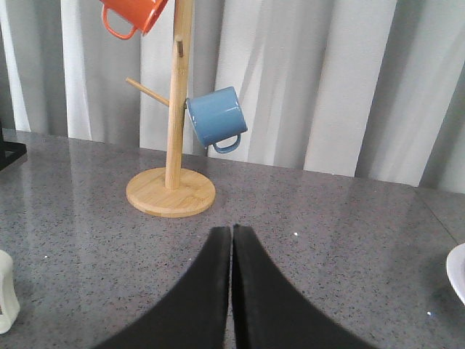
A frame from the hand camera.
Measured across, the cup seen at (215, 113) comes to 6.7 cm.
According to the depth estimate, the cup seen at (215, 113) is 46.5 cm from the camera.
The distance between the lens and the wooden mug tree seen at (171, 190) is 52.6 cm.
